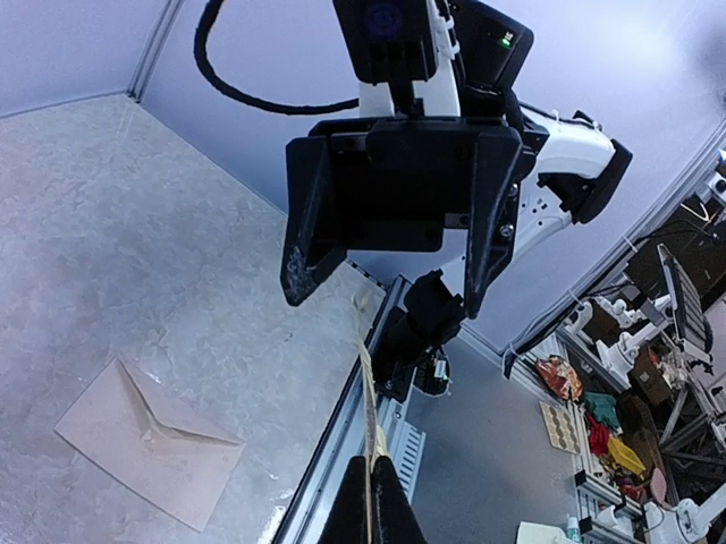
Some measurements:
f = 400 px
How far from point (642, 380) is point (412, 127)?
a) 3.174 m b) 5.040 m
a)
How far from point (575, 424) is point (666, 517)?
a) 0.490 m b) 0.331 m
b)
How far from point (195, 353) is point (385, 515)?
a) 0.132 m b) 0.231 m c) 0.403 m d) 0.076 m
c)
Nearer to camera: point (195, 353), or point (372, 257)?
a) point (195, 353) b) point (372, 257)
a)
does the camera sit more than 0.41 m from point (575, 424)
a) No b) Yes
b)
which is nearer, point (385, 515) or point (412, 127)
a) point (412, 127) b) point (385, 515)
b)
